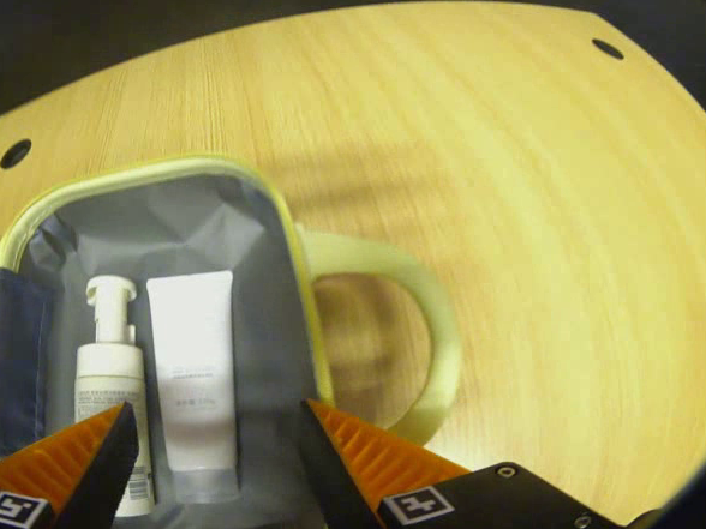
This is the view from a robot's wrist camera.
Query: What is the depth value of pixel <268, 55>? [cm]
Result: I'd say 36.2 cm.
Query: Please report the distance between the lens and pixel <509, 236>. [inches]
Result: Roughly 10.9 in from the viewpoint.
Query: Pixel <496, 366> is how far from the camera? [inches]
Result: Around 9.3 in.
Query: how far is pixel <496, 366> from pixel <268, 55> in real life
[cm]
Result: I'd say 39.5 cm.
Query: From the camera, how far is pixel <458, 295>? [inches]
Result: 10.1 in.
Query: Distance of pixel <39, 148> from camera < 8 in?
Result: no
